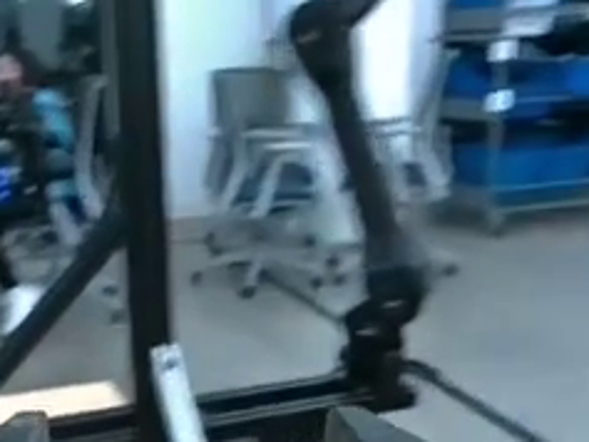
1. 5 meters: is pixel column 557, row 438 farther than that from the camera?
nope
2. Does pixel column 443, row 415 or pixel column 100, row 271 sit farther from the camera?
pixel column 443, row 415
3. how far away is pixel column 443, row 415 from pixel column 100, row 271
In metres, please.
2.25 meters
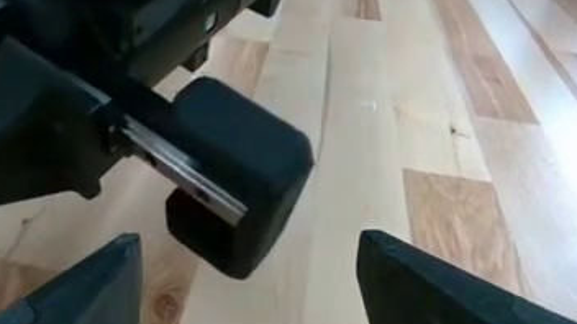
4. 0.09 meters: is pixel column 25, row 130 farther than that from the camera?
yep
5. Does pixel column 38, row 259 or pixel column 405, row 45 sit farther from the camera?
pixel column 405, row 45
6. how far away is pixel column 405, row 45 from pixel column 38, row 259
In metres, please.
0.33 meters
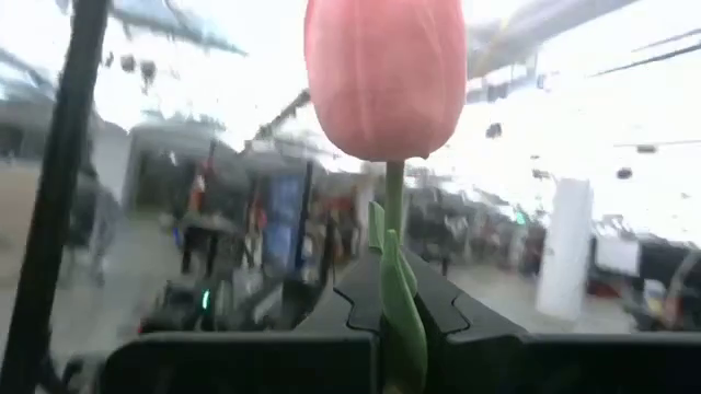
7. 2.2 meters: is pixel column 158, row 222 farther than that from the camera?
yep
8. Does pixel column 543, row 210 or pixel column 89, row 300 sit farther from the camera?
pixel column 543, row 210
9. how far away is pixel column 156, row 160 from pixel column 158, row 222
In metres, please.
0.80 meters
